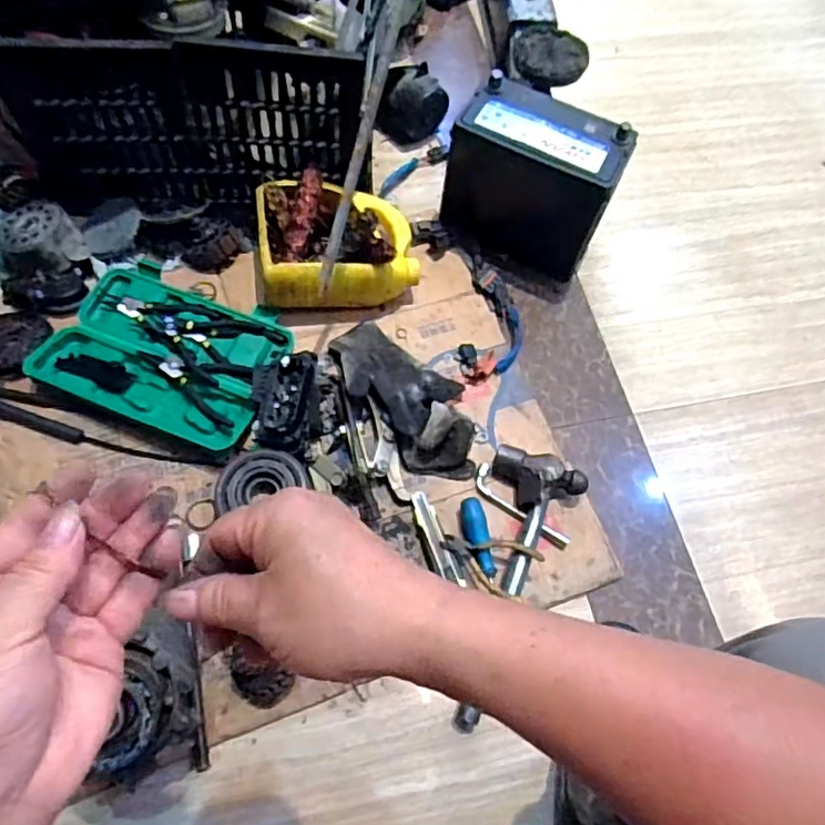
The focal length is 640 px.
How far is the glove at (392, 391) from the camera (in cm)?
84.8
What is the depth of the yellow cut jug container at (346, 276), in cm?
91.0
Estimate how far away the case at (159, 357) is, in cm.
86.3
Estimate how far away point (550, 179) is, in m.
0.882
